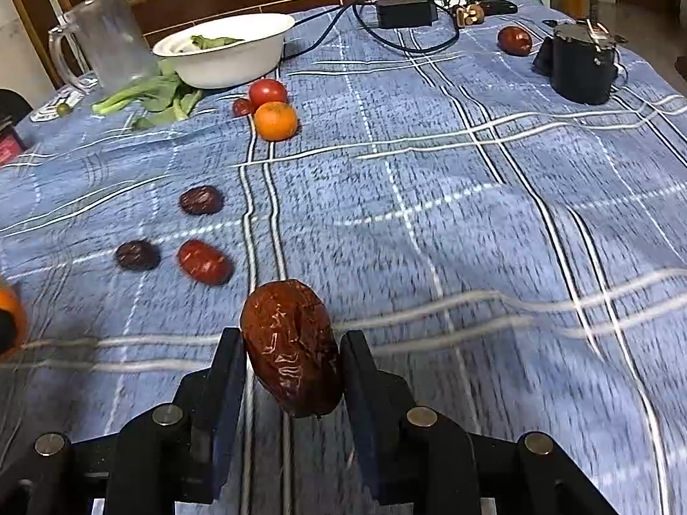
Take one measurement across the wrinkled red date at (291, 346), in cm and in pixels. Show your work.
Actual span ≈ 4.3 cm
Endpoints: (273, 281), (311, 416)
Apparent span = √((311 - 273)² + (416 - 281)²) = 140 px
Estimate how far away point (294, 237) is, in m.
0.211
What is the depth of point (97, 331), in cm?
19.9
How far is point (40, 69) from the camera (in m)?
1.381
